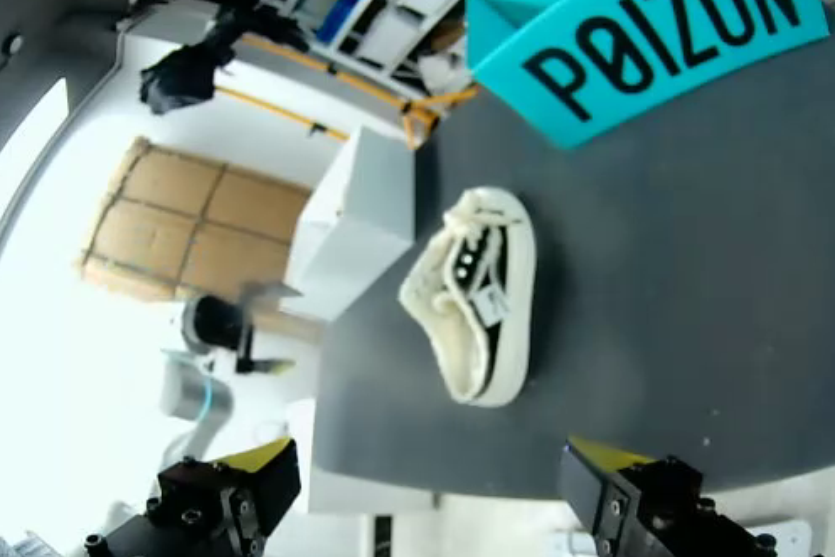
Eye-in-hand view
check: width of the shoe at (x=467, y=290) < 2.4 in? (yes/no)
No
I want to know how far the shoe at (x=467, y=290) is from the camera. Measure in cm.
33.2 cm
